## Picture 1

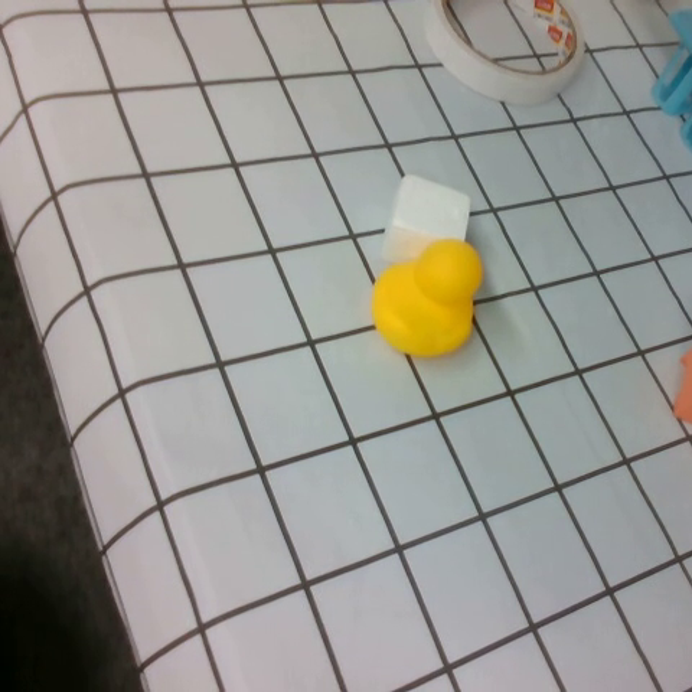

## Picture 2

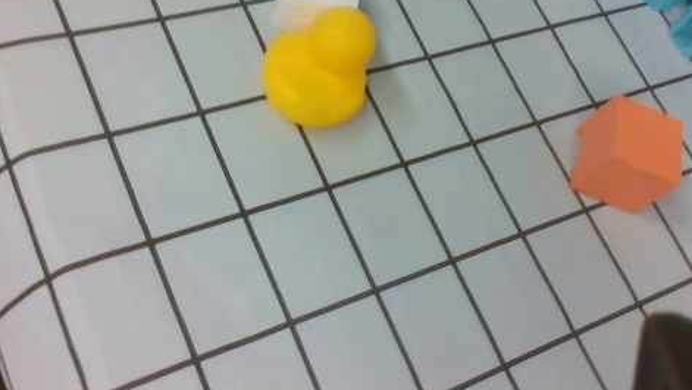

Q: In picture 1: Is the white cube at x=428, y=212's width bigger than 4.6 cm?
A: no
